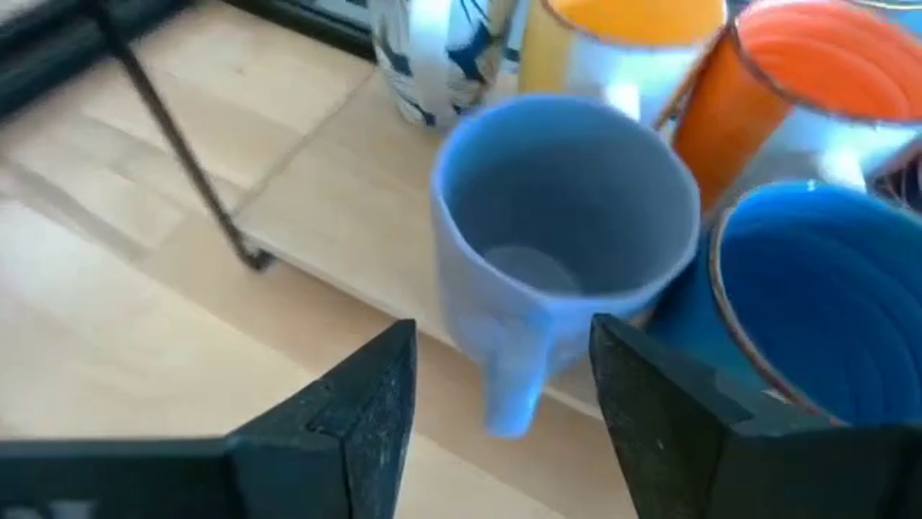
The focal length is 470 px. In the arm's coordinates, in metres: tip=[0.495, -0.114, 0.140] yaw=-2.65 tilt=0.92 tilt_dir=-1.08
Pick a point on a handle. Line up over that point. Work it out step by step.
Handle: pixel (513, 382)
Spot straight below the gripper: (494, 389)
Gap right in the image: about 0.006 m
Gap up in the image: about 0.000 m
Image right, in the arm's axes = (cos(yaw), sin(yaw)) = (cos(-2.65), sin(-2.65)) = (-0.882, -0.472)
Image up, in the arm's axes = (-sin(yaw), cos(yaw)) = (0.472, -0.882)
Move = gap right * image right + gap up * image up = 0.006 * (-0.882, -0.472) + 0.000 * (0.472, -0.882) = (-0.005, -0.003) m
New position = tip + move = (0.495, -0.114) + (-0.005, -0.003) = (0.490, -0.117) m
Length of the move = sqrt((-0.005)^2 + (-0.003)^2) = 0.006 m
Already lined up (within 0.02 m)? 0.006 < 0.02, so yes
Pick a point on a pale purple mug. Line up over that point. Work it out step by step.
Pale purple mug: pixel (568, 216)
Spot straight below the gripper: (494, 389)
Gap right in the image: about 0.035 m
Gap up in the image: about 0.078 m
Image right, in the arm's axes = (cos(yaw), sin(yaw)) = (cos(-2.65), sin(-2.65)) = (-0.882, -0.472)
Image up, in the arm's axes = (-sin(yaw), cos(yaw)) = (0.472, -0.882)
Move = gap right * image right + gap up * image up = 0.035 * (-0.882, -0.472) + 0.078 * (0.472, -0.882) = (0.006, -0.085) m
New position = tip + move = (0.495, -0.114) + (0.006, -0.085) = (0.501, -0.199) m
Length of the move = sqrt(0.006^2 + (-0.085)^2) = 0.085 m
Already lined up (within 0.02 m)? 0.085 >= 0.02, so no
